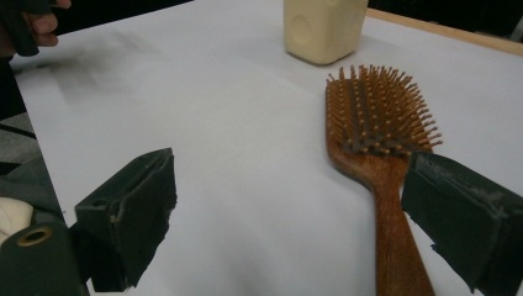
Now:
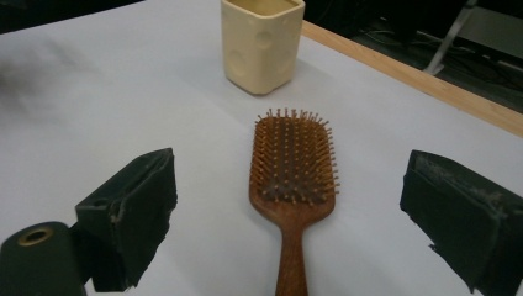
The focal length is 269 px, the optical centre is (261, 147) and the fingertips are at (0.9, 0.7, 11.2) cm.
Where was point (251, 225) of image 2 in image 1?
[331, 184]
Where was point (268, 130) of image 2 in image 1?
[345, 87]
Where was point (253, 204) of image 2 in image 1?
[333, 159]
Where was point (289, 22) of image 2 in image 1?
out of view
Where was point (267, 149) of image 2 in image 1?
[346, 105]
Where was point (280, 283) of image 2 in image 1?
[381, 241]
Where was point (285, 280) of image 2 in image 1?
[388, 236]
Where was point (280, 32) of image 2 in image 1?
out of view
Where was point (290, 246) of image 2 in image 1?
[387, 200]
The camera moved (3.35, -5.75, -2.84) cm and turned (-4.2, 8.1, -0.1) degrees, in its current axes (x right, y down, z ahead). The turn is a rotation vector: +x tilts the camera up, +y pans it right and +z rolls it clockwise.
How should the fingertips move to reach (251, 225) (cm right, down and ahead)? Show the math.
Match in image 1: (331, 184)
Lens distortion: small
Corrected for the turn = (331, 184) rotated by (4.2, -8.1, 0.1) degrees = (291, 163)
Disparity in y = 163 - 225 = -62 px
Pixels from centre = 163 - 147 = 16 px
Depth = (focal length * move down - pixels from centre * move ahead) / disparity = (269 * (-5.75) - 16 * (-2.84)) / (-62) = (-1546.75 - (-45.44)) / (-62) = -1501.31 / (-62) = 24.2 cm
Right of the camera = (x - centre x) * depth / focal length = (251 - 261) * 24.2 / 269 = -0.9 cm
Down from the camera = (y - centre y) * depth / focal length = (225 - 147) * 24.2 / 269 = 7.0 cm
Offset = (right, down, depth) - fingertips = (-0.9, 7.0, 24.2) - (0.9, 0.7, 11.2) = (-1.8, 6.3, 13.0) cm
Between the fingers? no
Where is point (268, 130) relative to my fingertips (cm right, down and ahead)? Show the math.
Match in image 1: (345, 87)
Lens distortion: small
Corrected for the turn = (345, 87) rotated by (4.2, -8.1, 0.1) degrees = (306, 68)
Disparity in y = 68 - 130 = -62 px
Pixels from centre = 68 - 147 = -79 px
Depth = (focal length * move down - pixels from centre * move ahead) / disparity = (269 * (-5.75) - (-79) * (-2.84)) / (-62) = (-1546.75 - 224.36) / (-62) = -1771.11 / (-62) = 28.6 cm
Right of the camera = (x - centre x) * depth / focal length = (268 - 261) * 28.6 / 269 = 0.7 cm
Down from the camera = (y - centre y) * depth / focal length = (130 - 147) * 28.6 / 269 = -1.8 cm
Offset = (right, down, depth) - fingertips = (0.7, -1.8, 28.6) - (0.9, 0.7, 11.2) = (-0.2, -2.5, 17.4) cm
Between the fingers? no
